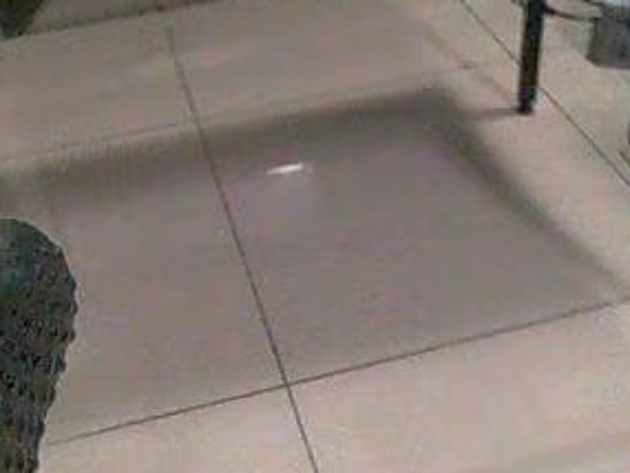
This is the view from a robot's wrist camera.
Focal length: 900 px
Distance of pixel (217, 222) from the lens? -> Roughly 120.4 centimeters.
Which lies at the greater depth: pixel (538, 122) or pixel (284, 463)? -> It would be pixel (538, 122).
Tell me how far it is between pixel (217, 222) and pixel (319, 385). -> Looks like 29.7 centimeters.
Say how far pixel (381, 387) is from pixel (337, 454). -> Just about 9.6 centimeters.
depth from camera for pixel (381, 387) -> It's roughly 101.0 centimeters from the lens.
